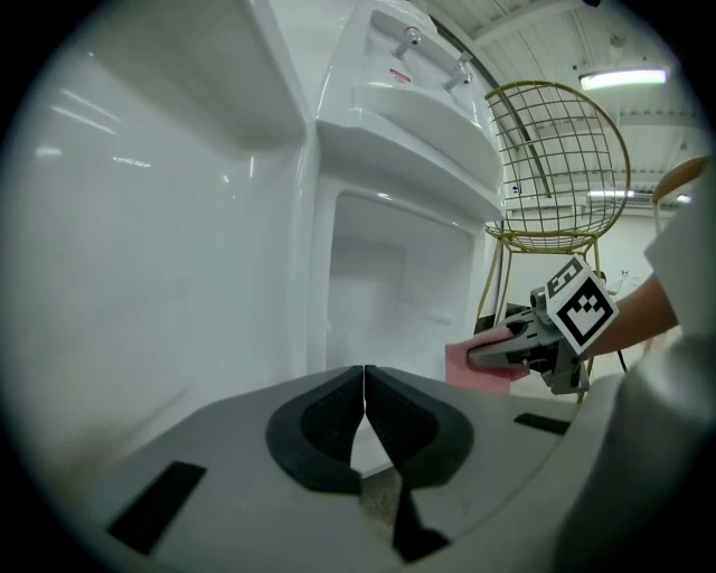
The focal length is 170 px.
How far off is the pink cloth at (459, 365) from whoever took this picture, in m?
0.219 m
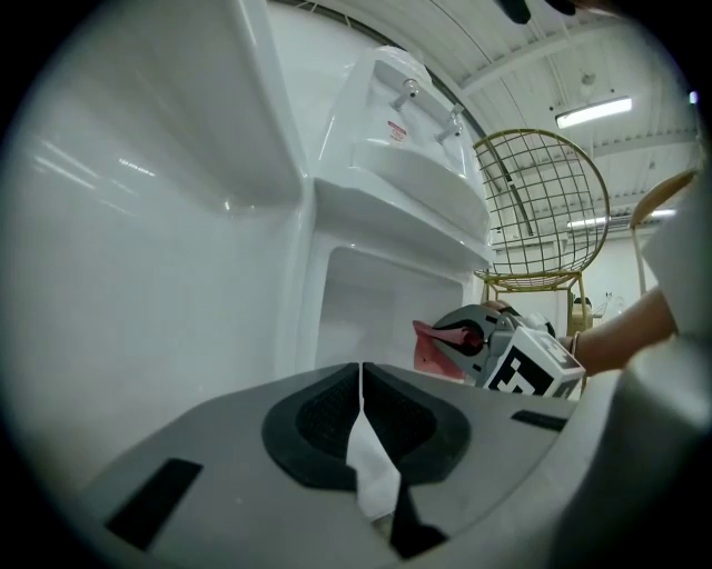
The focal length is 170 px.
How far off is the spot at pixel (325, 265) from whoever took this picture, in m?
0.147 m
